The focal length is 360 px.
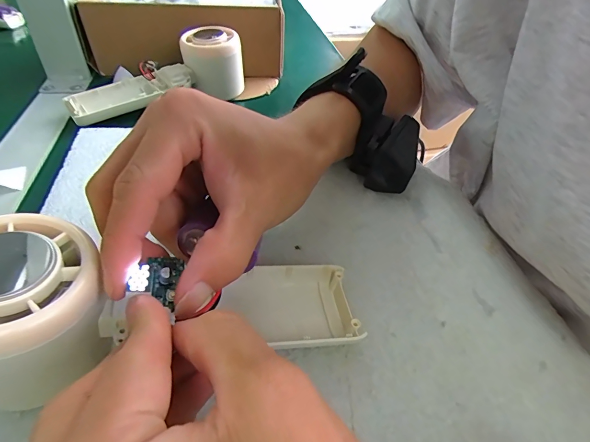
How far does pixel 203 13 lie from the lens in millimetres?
351

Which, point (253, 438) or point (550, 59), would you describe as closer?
point (253, 438)

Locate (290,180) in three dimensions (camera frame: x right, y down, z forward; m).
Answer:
(-0.002, -0.019, 0.166)

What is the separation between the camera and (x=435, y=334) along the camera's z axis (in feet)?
0.59

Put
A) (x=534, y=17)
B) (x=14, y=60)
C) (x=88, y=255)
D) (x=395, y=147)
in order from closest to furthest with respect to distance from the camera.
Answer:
(x=88, y=255) → (x=534, y=17) → (x=395, y=147) → (x=14, y=60)

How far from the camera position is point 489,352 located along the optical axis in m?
0.17

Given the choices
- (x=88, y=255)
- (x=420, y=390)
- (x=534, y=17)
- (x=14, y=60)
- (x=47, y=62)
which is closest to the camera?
(x=88, y=255)

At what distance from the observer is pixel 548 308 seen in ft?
0.64

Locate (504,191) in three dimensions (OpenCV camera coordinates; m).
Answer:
(0.121, -0.017, 0.208)

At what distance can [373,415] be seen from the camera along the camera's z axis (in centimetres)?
15.0

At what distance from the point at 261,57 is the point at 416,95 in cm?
17.3

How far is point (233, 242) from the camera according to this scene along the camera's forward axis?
0.453 feet

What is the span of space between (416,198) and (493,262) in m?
0.07

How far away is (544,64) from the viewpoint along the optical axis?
0.591 feet

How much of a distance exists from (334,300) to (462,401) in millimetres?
71

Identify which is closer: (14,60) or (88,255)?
(88,255)

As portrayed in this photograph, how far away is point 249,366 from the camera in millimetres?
90

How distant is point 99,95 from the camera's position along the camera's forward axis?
1.073 feet

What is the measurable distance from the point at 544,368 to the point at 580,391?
0.051ft

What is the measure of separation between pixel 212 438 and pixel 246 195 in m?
0.09

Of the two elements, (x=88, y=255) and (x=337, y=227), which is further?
(x=337, y=227)

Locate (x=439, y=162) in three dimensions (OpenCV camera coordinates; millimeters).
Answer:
(135, -55, 339)

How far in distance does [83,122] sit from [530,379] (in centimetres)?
35.0
